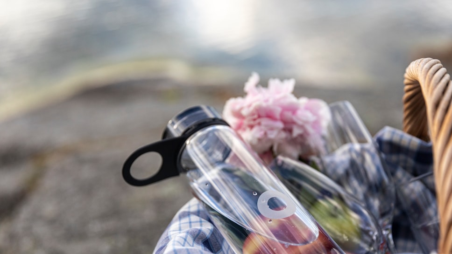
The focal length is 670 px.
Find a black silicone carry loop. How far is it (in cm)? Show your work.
Location: (165, 154)
Endpoints: (126, 181), (221, 119)
Size in pixels = √((221 − 126)² + (181 − 119)²) = 113 px
Actual size ≈ 10.7 cm
Distance from the camera = focal length × actual size ÷ size in pixels = 670 × 10.7 ÷ 113 = 63.4 cm
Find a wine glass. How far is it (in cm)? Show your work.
Location: (359, 165)
Endpoints: (330, 103), (395, 251)
Size in pixels = √((395 − 330)² + (251 − 103)²) = 162 px
Actual size ≈ 16.6 cm
Distance from the camera = focal length × actual size ÷ size in pixels = 670 × 16.6 ÷ 162 = 68.7 cm
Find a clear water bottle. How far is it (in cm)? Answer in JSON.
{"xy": [241, 196], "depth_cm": 58.4}
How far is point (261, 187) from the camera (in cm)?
59.0
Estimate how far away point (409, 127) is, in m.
0.676
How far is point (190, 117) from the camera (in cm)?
63.1
